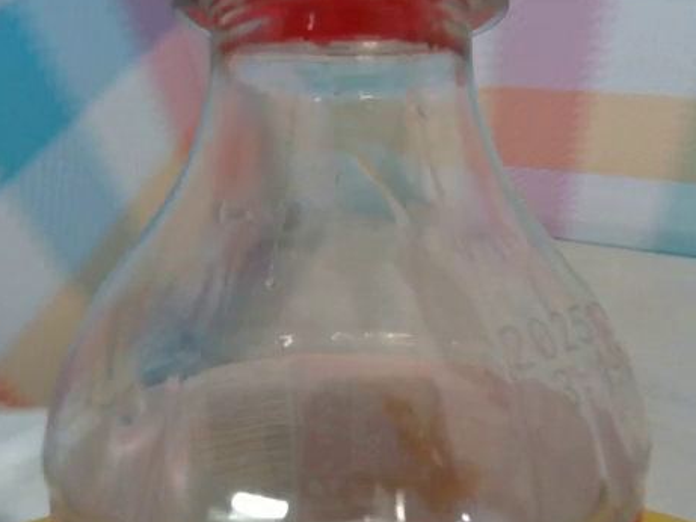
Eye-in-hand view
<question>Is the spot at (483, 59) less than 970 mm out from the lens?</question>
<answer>yep</answer>
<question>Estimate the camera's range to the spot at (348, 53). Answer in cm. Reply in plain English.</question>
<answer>The spot at (348, 53) sits 7.1 cm from the camera.</answer>
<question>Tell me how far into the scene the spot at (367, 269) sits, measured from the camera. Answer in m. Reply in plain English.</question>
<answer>The spot at (367, 269) has a depth from the camera of 0.064 m.</answer>
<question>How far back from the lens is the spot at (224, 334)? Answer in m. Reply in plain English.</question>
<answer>The distance between the lens and the spot at (224, 334) is 0.062 m.</answer>
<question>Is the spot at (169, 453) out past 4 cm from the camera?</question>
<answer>yep</answer>
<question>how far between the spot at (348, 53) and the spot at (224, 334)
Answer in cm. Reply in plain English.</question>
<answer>A string stretched from the spot at (348, 53) to the spot at (224, 334) would measure 3.6 cm.</answer>
